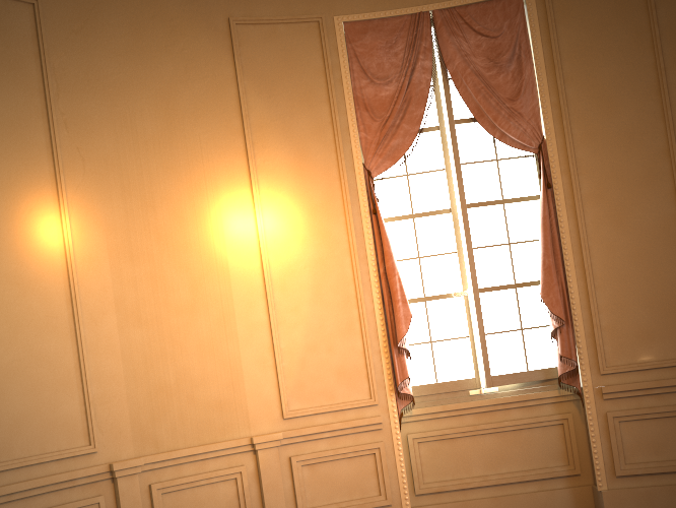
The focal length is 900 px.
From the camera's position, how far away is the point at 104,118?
19.1 feet

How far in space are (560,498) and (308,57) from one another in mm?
3657

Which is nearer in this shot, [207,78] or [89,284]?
[89,284]

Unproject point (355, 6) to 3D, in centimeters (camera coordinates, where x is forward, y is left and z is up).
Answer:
(669, -12, 178)

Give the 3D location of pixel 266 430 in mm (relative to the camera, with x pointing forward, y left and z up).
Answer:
(6043, 487, -1198)

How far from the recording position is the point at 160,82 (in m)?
6.11

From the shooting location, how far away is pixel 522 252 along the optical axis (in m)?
6.65

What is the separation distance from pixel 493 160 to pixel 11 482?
3.98m

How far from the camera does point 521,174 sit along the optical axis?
672 cm

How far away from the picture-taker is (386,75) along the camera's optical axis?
663 cm

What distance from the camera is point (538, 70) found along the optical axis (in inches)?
258

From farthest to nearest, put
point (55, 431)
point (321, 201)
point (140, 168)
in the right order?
point (321, 201)
point (140, 168)
point (55, 431)

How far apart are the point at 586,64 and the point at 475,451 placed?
2848 mm

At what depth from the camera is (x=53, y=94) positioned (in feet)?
18.4

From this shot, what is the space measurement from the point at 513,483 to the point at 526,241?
1768 mm

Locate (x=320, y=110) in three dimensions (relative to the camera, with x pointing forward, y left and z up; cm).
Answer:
(654, 13, 102)

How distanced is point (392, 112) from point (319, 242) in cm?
107

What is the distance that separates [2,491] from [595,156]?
442 centimetres

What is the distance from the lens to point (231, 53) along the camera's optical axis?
640cm

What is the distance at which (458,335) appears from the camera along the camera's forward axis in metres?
6.64

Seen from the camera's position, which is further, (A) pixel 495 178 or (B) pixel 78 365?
(A) pixel 495 178

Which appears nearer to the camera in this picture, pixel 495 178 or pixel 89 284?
pixel 89 284

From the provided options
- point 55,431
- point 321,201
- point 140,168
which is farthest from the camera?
point 321,201
